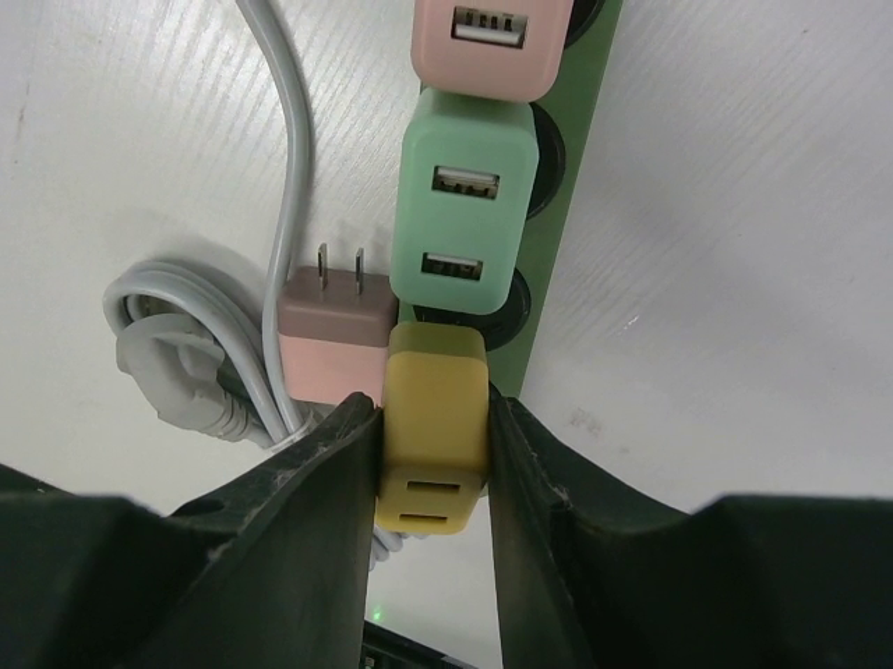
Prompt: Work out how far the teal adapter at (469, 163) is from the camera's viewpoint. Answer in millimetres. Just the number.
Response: 103

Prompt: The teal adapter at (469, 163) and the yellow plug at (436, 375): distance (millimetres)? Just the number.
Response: 55

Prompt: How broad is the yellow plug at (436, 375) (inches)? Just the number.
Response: 0.9

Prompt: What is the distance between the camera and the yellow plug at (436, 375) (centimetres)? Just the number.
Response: 13.8

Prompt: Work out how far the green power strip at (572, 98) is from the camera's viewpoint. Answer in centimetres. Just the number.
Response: 13.9

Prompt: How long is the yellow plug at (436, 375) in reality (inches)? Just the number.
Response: 2.1

